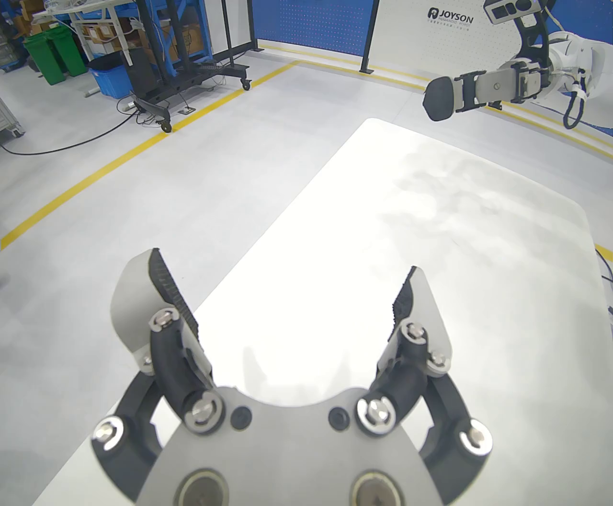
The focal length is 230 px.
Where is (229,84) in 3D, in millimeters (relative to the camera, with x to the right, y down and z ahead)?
(-643, -1737, 2243)

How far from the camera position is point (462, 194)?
1.573 feet

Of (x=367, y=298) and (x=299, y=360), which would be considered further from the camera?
(x=367, y=298)

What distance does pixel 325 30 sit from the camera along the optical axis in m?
2.455

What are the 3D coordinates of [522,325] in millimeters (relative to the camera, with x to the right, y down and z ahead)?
(345, 103, 323)

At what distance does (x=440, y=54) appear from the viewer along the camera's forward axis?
2.088 metres

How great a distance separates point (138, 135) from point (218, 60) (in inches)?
65.34

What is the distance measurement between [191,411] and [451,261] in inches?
17.29

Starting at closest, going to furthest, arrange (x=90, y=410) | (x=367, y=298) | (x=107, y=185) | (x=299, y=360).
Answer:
(x=299, y=360), (x=367, y=298), (x=90, y=410), (x=107, y=185)

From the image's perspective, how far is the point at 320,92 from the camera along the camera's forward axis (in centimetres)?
218.4

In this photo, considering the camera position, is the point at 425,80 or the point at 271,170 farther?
the point at 425,80

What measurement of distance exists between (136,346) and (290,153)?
1690mm

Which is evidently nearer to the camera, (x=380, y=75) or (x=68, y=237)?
(x=68, y=237)

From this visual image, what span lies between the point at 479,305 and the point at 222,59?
349.8cm

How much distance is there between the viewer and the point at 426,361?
0.076 metres

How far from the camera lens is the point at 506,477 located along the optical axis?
0.710 feet

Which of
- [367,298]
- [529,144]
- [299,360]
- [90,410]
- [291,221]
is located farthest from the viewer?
[529,144]

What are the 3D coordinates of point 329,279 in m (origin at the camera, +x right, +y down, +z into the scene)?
(0.055, 0.034, 0.347)

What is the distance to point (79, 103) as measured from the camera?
6.766 feet

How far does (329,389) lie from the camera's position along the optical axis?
0.263m

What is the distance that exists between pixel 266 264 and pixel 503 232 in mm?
461

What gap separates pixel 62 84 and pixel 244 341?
4.031 meters

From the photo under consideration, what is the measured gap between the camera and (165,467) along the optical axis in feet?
0.156
